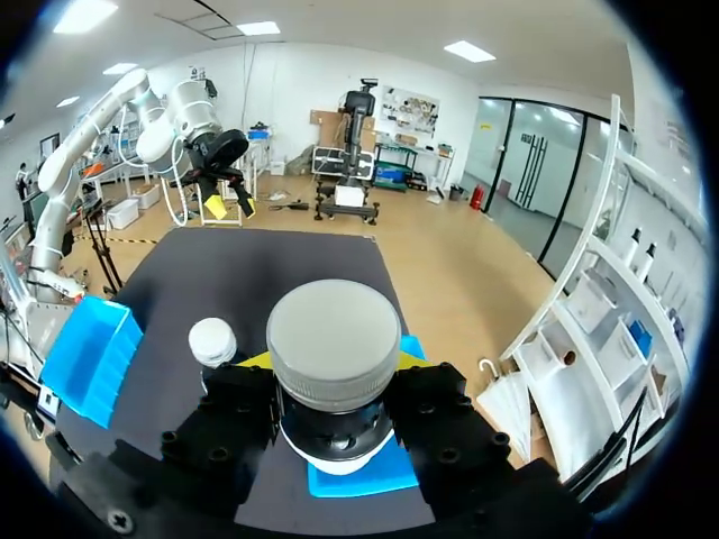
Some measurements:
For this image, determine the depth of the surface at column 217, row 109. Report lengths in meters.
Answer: 3.01 m.
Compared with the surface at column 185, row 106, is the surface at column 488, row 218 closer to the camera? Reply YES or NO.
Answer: NO.
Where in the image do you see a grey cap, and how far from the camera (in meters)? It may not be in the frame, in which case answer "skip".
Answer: column 334, row 343, 0.06 m
